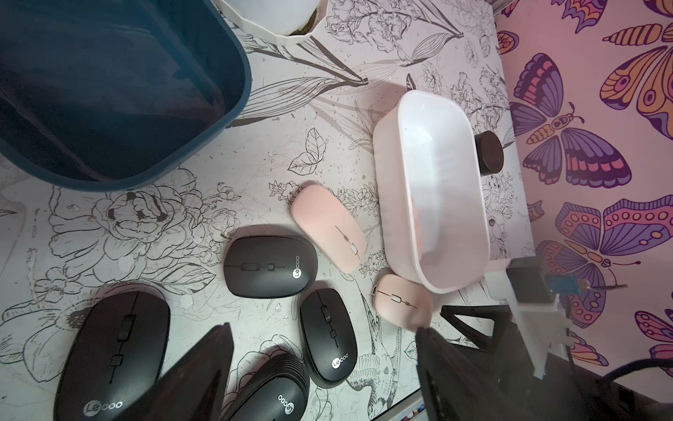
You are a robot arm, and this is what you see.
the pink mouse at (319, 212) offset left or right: left 8 millimeters
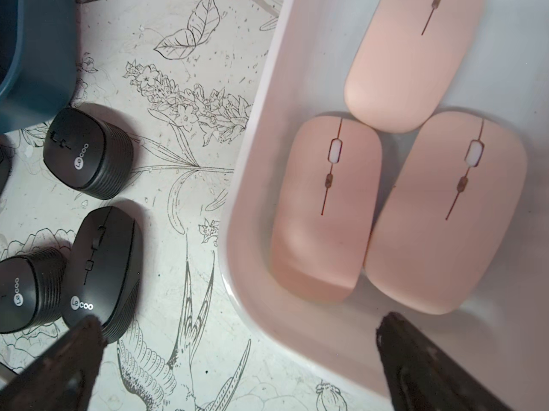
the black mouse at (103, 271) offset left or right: left 103 millimeters
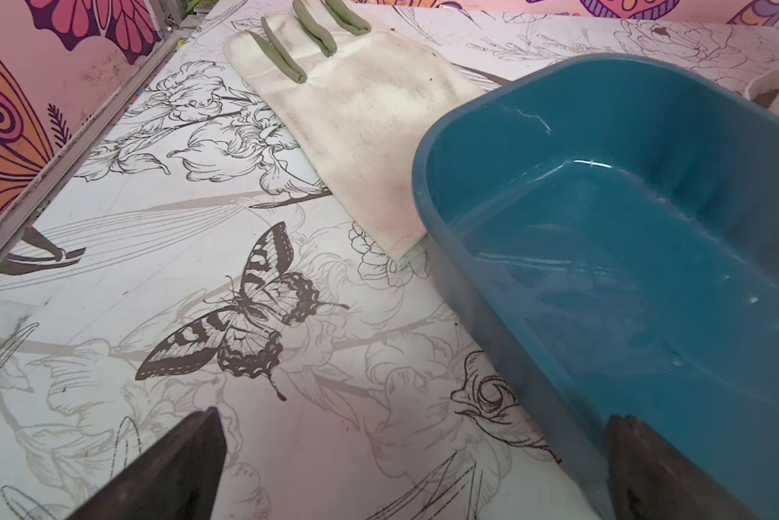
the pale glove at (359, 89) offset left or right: left 40 millimeters
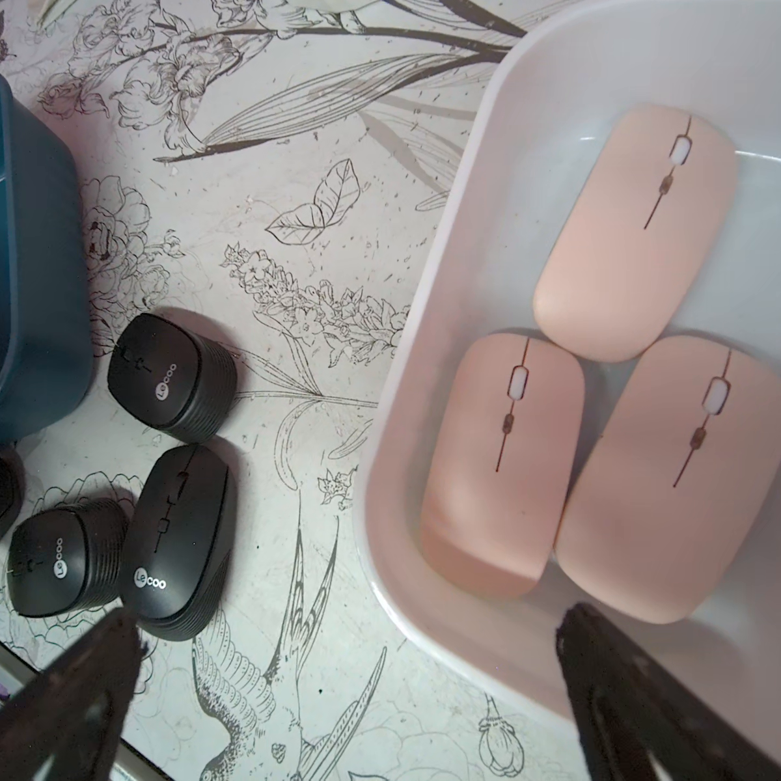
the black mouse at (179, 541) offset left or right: left 91 millimeters
